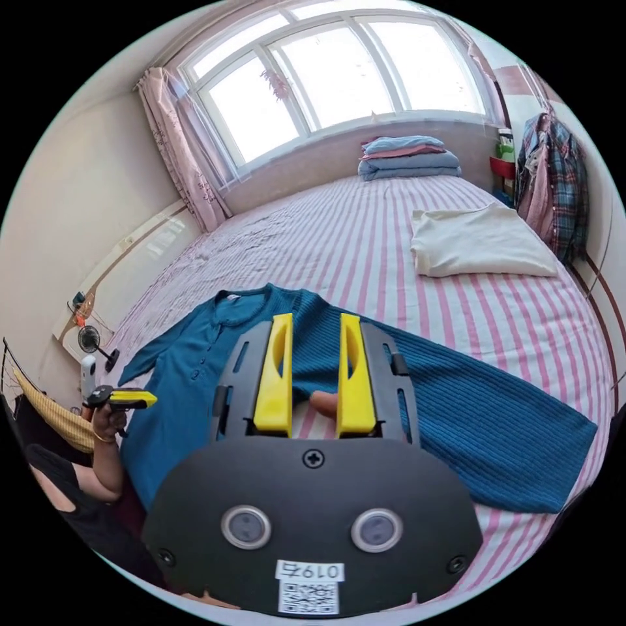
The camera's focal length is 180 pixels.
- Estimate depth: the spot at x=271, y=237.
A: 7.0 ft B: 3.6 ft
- B
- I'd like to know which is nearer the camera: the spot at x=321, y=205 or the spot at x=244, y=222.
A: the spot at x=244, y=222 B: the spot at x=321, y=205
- B
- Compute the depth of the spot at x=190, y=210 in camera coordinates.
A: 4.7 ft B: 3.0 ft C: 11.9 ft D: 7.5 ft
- D
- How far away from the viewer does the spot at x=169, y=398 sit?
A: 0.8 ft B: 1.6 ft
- B
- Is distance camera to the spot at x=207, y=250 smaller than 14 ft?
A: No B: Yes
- B
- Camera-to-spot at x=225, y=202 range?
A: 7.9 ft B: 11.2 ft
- A
